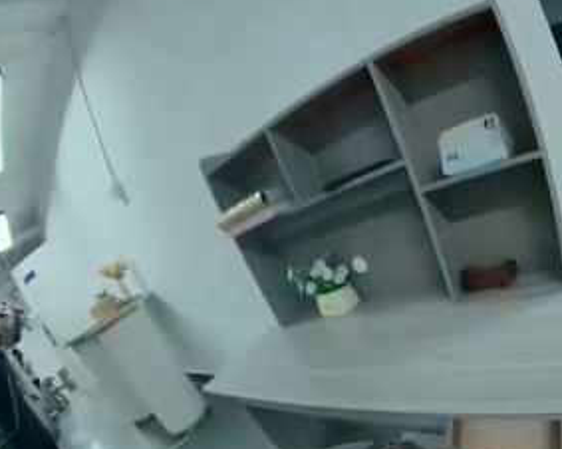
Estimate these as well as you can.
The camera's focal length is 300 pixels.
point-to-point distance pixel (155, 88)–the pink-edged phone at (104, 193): Not in this picture
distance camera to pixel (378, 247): 78 cm
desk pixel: (445, 356)
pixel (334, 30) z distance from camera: 69 cm
